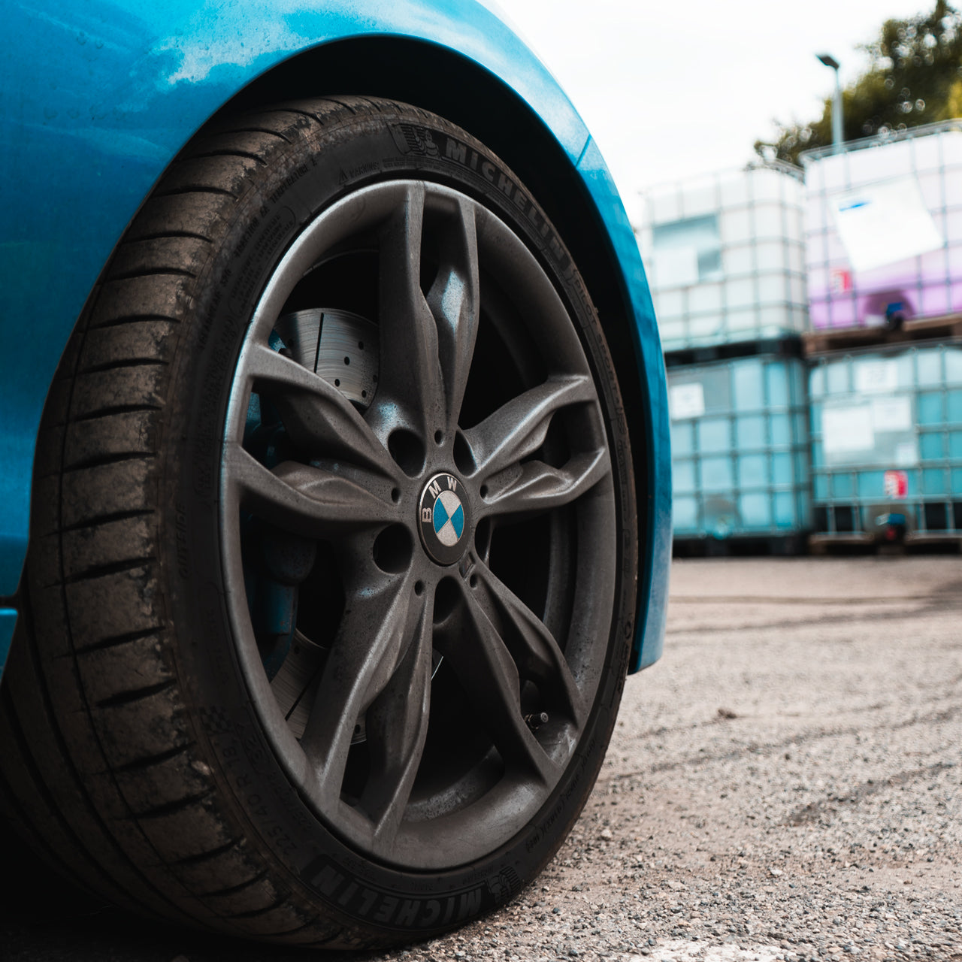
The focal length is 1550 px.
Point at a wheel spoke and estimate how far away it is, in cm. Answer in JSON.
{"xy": [399, 729], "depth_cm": 131.4}
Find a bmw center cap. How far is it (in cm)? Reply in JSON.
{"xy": [443, 518], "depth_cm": 135.4}
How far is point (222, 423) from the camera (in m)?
1.164
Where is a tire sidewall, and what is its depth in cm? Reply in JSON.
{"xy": [202, 546], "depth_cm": 113.9}
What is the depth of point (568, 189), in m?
1.610
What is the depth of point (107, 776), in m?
1.121
